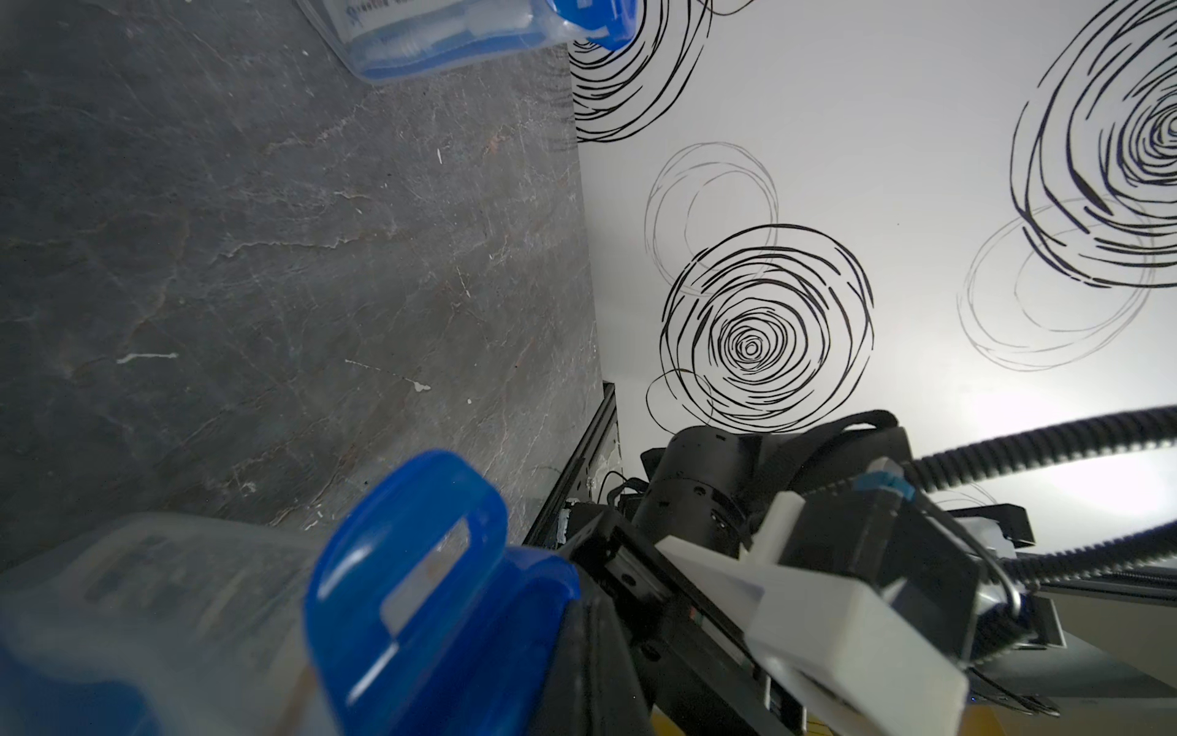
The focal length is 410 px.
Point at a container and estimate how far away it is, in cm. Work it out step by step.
Position in the image: (394, 39)
Edges: (327, 41), (628, 41)
Apparent size = 628 - 327 = 301 px
Real size: about 14.7 cm
Distance = focal length * real size / apparent size = 410 * 14.7 / 301 = 20.0 cm
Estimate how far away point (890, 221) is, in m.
0.55
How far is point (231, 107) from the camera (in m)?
0.16
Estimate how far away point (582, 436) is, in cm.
57.5
